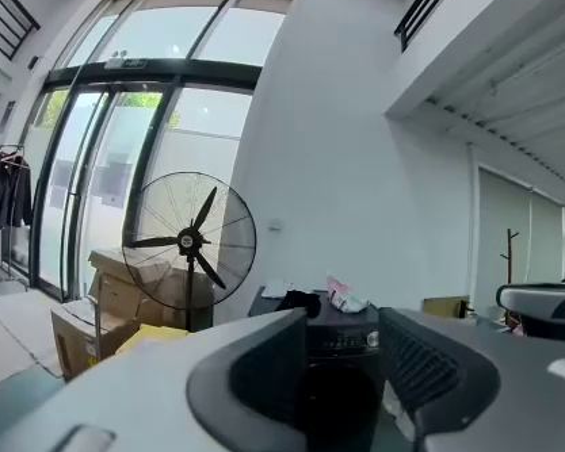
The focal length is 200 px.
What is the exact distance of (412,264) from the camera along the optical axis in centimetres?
144.4

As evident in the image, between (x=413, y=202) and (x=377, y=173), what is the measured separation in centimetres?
41.3

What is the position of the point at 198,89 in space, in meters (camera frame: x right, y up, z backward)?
(-0.901, 1.311, -1.821)

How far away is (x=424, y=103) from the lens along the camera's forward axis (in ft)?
4.657

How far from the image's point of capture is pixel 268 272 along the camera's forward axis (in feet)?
4.782

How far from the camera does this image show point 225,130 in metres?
1.798

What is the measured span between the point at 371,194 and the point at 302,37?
1658 millimetres

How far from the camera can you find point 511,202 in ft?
5.215

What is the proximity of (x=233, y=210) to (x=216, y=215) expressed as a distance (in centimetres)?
10.9

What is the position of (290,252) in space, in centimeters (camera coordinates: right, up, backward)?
(5.4, -18.7, -146.0)

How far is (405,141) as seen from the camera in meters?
1.477

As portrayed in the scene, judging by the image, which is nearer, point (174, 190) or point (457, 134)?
point (174, 190)

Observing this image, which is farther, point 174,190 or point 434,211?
point 434,211

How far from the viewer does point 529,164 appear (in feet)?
4.587

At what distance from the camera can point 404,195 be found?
1.464 meters

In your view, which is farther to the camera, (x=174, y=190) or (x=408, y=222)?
(x=408, y=222)

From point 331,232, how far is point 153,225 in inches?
44.68

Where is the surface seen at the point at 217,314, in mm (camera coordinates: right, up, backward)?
(-479, -624, -1441)

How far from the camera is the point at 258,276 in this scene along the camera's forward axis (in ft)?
4.778

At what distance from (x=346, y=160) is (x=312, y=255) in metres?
0.772

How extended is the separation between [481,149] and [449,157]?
595 millimetres
